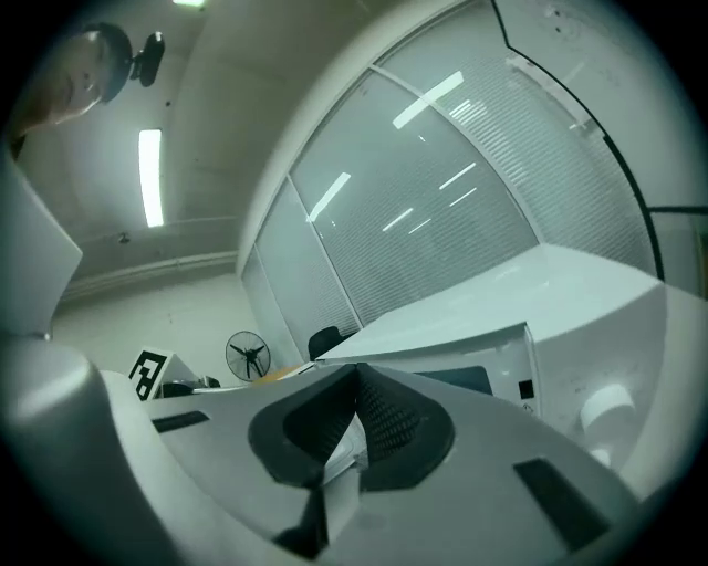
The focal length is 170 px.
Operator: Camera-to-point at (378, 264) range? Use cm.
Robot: approx. 98.5 centimetres
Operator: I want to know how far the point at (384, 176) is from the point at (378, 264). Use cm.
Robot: approx. 50.7 centimetres
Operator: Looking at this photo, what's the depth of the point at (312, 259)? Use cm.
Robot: approx. 132.4 centimetres
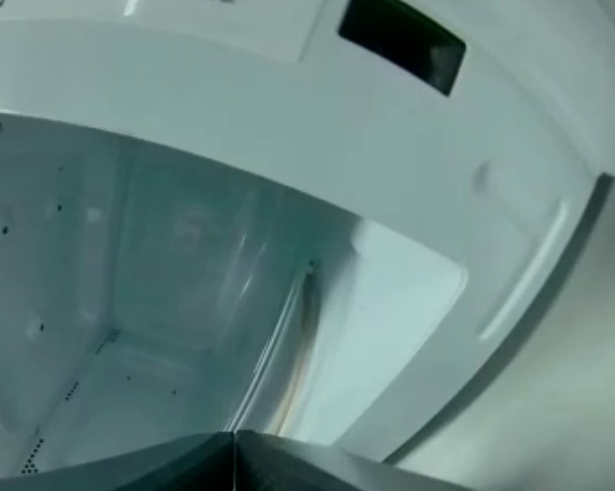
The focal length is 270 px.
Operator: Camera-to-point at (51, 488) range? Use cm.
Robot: approx. 2.7 centimetres
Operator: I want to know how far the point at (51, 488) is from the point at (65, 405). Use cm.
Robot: approx. 26.8 centimetres
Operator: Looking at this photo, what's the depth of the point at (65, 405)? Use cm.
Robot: approx. 17.6 centimetres
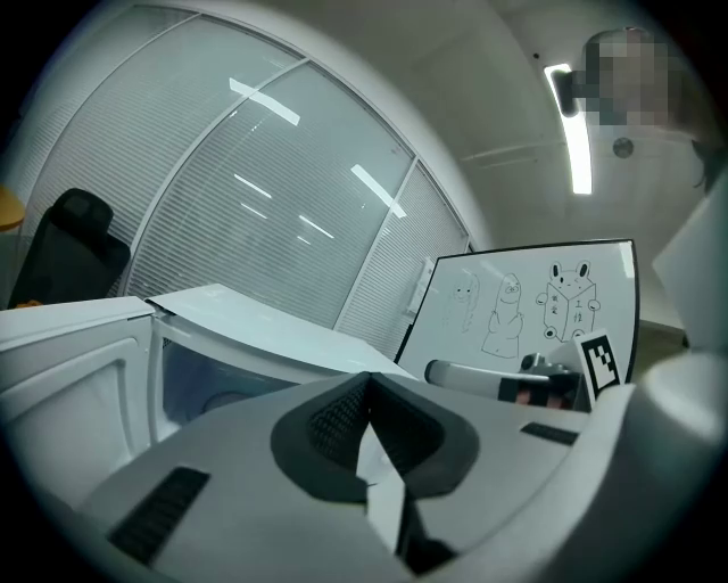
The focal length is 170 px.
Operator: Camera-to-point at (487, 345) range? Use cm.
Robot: approx. 67.4 centimetres
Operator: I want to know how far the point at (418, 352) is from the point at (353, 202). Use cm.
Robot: approx. 96.4 centimetres
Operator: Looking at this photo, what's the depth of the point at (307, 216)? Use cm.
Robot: approx. 82.2 centimetres
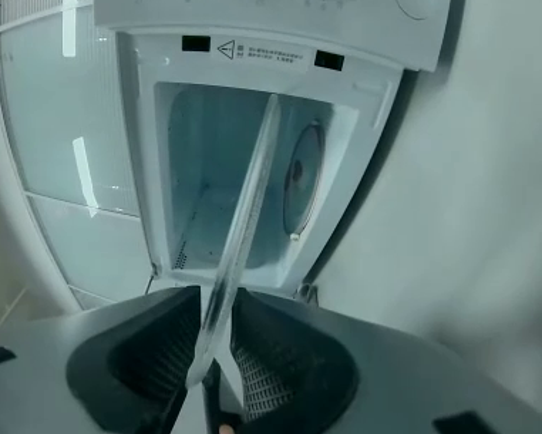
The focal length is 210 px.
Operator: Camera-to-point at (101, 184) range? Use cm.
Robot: approx. 95.2 centimetres
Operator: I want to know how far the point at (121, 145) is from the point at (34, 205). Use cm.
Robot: approx. 109.9 centimetres
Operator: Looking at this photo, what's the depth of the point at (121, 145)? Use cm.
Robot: approx. 82.5 centimetres
